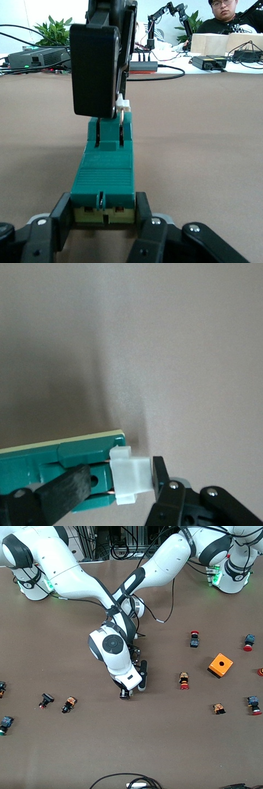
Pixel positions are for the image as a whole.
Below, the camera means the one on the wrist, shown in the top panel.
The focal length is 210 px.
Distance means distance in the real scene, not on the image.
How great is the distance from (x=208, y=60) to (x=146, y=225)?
0.685 meters

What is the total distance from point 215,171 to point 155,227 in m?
0.117

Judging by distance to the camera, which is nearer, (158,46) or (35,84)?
(35,84)

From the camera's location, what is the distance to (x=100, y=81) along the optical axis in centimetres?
14.7

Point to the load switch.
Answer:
[105, 174]

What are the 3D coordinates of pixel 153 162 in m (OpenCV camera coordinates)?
(0.022, 0.032, 0.220)

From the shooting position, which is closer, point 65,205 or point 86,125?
point 65,205

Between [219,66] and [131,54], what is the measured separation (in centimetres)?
58.3

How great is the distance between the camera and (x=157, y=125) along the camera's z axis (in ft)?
0.990

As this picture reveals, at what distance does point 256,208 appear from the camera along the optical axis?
165mm

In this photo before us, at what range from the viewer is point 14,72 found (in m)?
0.630

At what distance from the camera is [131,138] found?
198 mm

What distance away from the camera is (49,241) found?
9.0cm

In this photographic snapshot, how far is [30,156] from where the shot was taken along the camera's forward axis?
230 mm

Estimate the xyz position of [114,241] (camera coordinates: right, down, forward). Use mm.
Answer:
(-11, 73, 138)

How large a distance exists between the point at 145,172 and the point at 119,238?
7.7 centimetres

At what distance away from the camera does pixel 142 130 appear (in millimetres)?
289

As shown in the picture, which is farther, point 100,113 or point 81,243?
point 100,113
